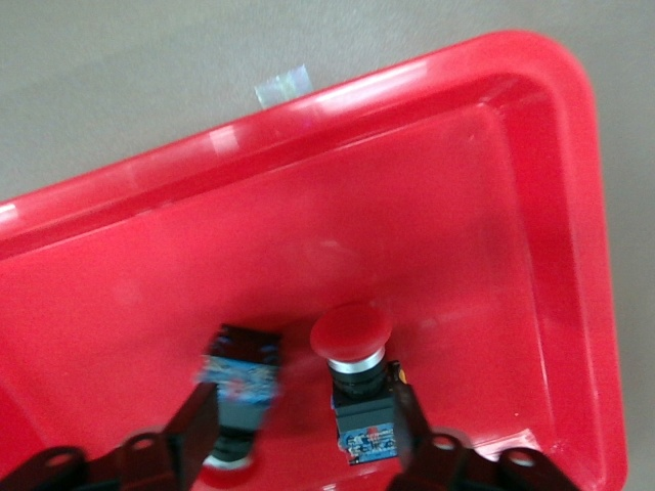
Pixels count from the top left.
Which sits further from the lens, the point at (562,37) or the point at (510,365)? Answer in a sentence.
That would be the point at (510,365).
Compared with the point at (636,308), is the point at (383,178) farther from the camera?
Nope.
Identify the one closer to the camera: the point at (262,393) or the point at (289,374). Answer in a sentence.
That would be the point at (262,393).
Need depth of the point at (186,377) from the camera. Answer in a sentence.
Its depth is about 21.4 cm.
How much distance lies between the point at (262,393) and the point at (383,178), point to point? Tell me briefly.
11.4 cm
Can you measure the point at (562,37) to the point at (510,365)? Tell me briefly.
Somewhere around 16.3 cm.
